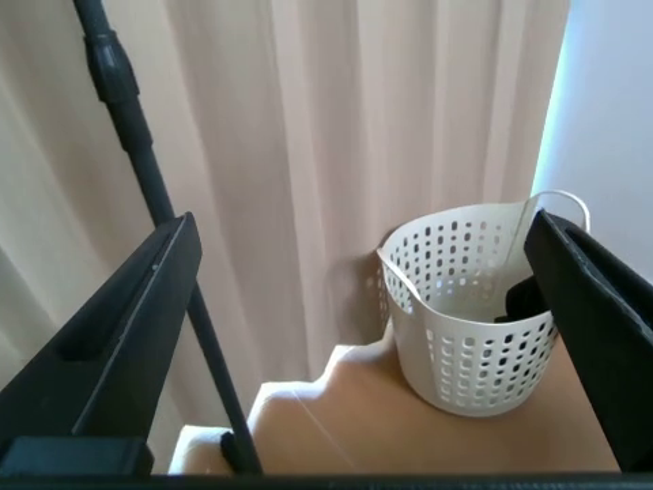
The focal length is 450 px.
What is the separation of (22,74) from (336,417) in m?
0.844

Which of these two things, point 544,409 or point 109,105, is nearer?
point 109,105

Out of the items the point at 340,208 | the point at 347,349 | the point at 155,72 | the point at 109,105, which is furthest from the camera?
the point at 347,349

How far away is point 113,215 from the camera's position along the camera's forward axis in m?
0.645

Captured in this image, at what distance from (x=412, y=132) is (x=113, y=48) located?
25.55 inches

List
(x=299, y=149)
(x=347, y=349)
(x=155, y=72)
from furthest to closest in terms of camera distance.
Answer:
1. (x=347, y=349)
2. (x=299, y=149)
3. (x=155, y=72)

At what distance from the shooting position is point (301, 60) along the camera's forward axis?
69.0cm

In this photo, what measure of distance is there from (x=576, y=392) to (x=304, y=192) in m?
0.756

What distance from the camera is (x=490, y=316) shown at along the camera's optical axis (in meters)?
1.149

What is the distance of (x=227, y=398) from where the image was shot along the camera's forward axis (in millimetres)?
609

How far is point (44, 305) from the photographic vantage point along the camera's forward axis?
609mm

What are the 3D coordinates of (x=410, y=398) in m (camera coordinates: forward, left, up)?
(1.015, -0.192, -0.351)

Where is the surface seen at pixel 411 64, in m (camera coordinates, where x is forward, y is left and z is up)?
(0.815, -0.156, 0.332)

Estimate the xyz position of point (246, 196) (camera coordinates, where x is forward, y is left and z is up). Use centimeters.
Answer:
(76.8, 13.6, 8.3)

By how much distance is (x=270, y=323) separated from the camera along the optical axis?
941 millimetres

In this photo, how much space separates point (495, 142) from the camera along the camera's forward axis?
1063 millimetres

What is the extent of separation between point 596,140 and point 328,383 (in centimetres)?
87.2

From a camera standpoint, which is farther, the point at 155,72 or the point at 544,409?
the point at 544,409

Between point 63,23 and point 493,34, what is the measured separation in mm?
767

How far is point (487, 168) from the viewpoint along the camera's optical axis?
1.088 metres

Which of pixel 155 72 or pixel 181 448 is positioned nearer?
pixel 155 72

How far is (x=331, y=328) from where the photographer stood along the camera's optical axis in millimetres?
1069

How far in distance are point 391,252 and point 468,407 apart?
366 mm
